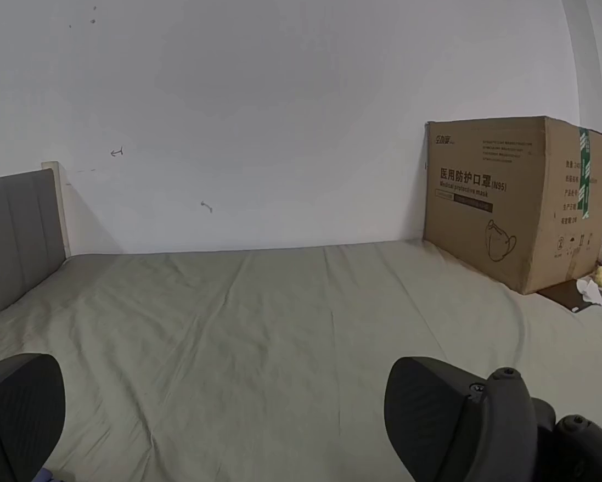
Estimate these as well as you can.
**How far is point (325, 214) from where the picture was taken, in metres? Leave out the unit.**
1.22

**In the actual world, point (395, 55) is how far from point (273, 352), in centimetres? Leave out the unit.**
118

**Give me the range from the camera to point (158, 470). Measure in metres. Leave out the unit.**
0.29

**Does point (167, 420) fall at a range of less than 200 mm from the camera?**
No.

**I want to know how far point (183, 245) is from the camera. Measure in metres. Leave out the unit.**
1.12

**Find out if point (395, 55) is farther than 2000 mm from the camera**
No.

